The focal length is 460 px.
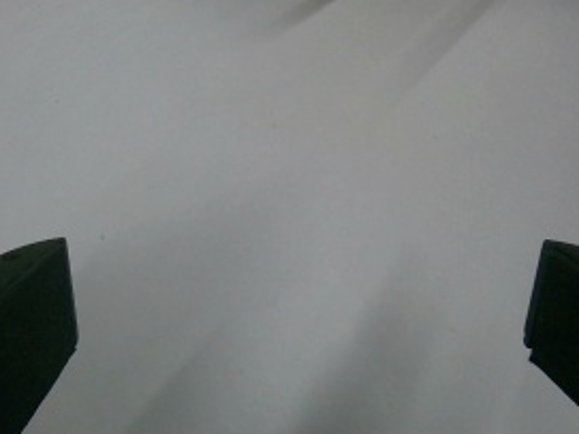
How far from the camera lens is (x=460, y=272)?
0.159 meters

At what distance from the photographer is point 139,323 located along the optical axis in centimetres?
12.9

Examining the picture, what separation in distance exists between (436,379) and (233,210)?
0.082 meters

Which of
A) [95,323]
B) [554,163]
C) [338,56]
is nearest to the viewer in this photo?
[95,323]

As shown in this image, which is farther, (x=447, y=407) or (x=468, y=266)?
(x=468, y=266)

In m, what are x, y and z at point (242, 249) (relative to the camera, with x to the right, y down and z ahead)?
(-0.016, 0.010, 0.151)

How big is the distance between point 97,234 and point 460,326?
0.118 metres

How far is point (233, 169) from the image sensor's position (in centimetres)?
17.1

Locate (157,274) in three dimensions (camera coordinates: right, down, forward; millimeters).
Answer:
(-41, 18, 140)

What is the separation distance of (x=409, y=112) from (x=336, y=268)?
93 millimetres

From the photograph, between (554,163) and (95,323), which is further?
(554,163)

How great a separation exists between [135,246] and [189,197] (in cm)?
2.6

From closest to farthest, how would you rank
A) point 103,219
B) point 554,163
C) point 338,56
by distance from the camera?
1. point 103,219
2. point 554,163
3. point 338,56

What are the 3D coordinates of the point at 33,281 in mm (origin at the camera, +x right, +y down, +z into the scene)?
(-42, 10, 72)

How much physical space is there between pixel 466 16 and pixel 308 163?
163 mm

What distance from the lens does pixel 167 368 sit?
0.123 meters

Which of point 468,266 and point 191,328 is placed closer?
point 191,328

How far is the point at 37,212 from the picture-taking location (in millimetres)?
146

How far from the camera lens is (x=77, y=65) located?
19.5 centimetres

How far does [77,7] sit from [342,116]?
0.142 m

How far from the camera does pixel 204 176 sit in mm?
167

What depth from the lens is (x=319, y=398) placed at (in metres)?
0.125

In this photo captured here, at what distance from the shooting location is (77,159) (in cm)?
16.3
